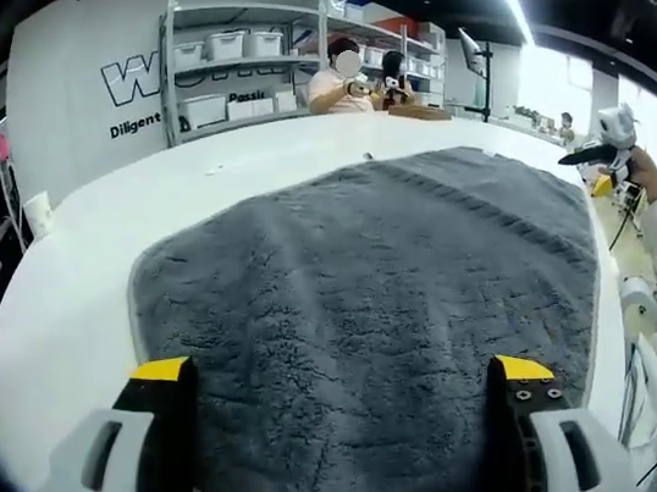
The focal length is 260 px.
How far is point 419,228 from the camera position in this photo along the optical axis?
0.690 ft

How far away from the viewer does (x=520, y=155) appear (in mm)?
557

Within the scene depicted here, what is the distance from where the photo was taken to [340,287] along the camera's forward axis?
0.156m

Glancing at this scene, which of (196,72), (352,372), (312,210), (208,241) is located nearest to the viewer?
(352,372)

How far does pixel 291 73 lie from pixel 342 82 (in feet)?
5.481

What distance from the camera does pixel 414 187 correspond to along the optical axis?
0.290 m

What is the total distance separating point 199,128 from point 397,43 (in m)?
3.263

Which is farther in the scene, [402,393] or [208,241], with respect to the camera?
[208,241]

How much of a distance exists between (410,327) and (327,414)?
64mm

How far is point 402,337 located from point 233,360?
86 millimetres

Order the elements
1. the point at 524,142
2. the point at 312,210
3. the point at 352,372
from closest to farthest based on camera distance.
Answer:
the point at 352,372 < the point at 312,210 < the point at 524,142

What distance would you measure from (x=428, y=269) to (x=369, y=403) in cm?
10.3

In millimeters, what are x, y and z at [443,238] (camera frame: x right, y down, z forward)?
(95, -6, 197)

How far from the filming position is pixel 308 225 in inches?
8.72

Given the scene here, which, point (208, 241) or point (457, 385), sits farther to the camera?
point (208, 241)

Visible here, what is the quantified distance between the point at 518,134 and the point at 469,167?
4.032 feet

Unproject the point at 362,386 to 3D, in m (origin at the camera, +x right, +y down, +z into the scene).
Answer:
(0.014, 0.062, 0.101)

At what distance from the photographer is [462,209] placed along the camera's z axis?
0.242 meters

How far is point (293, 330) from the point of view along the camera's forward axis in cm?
13.0

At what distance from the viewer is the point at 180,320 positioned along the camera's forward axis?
0.436ft

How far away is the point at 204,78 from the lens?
1.990m

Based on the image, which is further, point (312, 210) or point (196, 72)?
point (196, 72)

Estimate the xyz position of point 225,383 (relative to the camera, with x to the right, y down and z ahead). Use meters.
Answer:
(-0.049, 0.064, 0.101)
